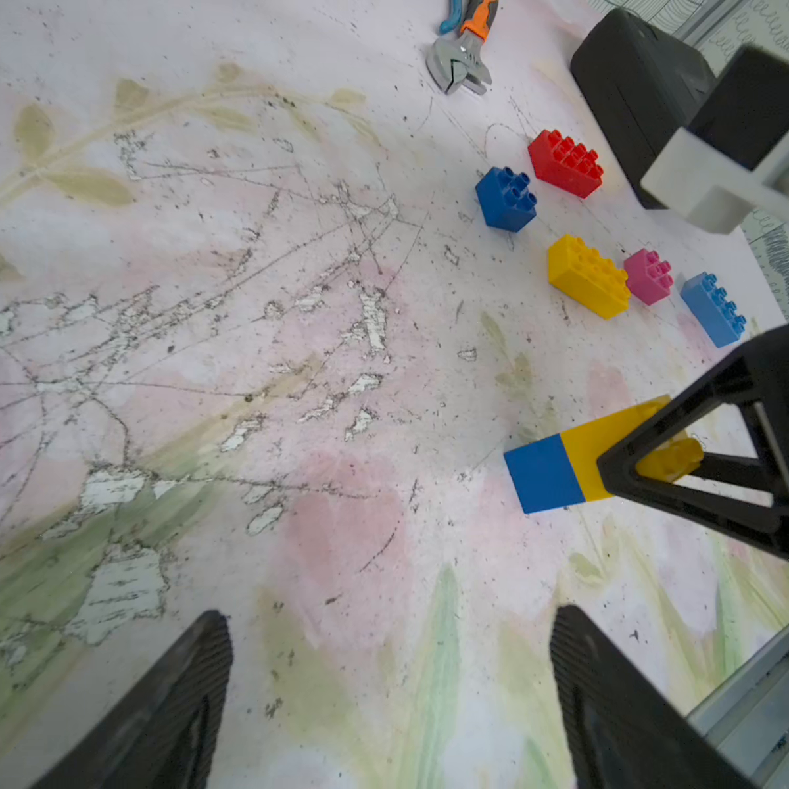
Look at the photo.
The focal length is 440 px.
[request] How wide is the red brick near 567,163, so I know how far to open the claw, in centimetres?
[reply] 3.9 centimetres
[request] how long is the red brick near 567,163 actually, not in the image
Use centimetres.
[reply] 7.2 centimetres
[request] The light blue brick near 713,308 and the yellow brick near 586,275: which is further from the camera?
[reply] The light blue brick
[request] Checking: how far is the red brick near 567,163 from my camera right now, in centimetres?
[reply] 36.3 centimetres
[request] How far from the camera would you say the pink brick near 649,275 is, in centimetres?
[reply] 37.1 centimetres
